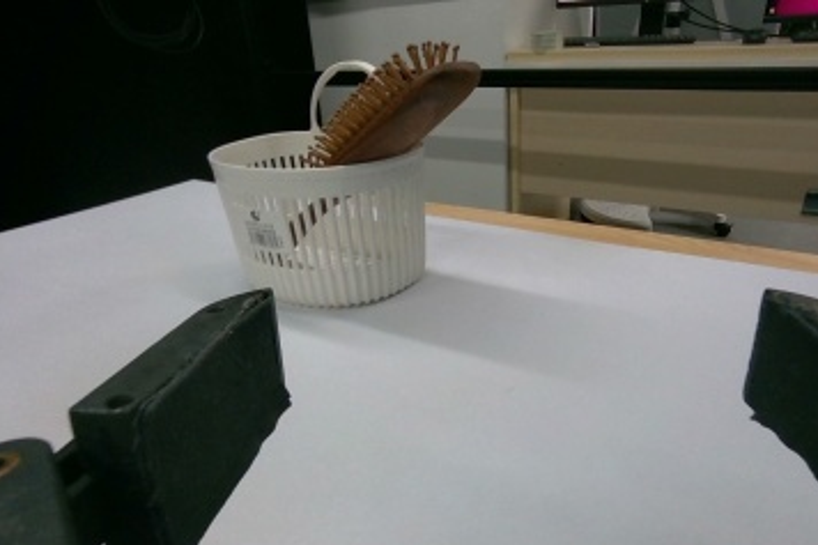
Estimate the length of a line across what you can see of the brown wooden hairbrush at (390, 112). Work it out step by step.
True span ≈ 4.9 cm
Edge pixels: (361, 83), (420, 142)
Apparent span = √((420 - 361)² + (142 - 83)²) = 83 px
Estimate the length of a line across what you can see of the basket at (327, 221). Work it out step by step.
True span ≈ 13.4 cm
Edge pixels: (228, 219), (423, 219)
Apparent span = 423 - 228 = 195 px
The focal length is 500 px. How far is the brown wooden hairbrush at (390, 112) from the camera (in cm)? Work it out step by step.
Depth = focal length × true span / apparent span = 500 × 4.9 / 83 = 29.5 cm
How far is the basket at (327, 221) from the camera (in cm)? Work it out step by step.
Depth = focal length × true span / apparent span = 500 × 13.4 / 195 = 34.4 cm
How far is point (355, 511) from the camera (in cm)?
19.8
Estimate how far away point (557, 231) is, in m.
0.530
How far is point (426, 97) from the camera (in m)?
0.277
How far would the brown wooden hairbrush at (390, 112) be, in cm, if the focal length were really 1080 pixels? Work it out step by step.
Depth = focal length × true span / apparent span = 1080 × 4.9 / 83 = 63.8 cm
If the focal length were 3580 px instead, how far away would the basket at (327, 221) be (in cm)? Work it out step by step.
Depth = focal length × true span / apparent span = 3580 × 13.4 / 195 = 246.0 cm
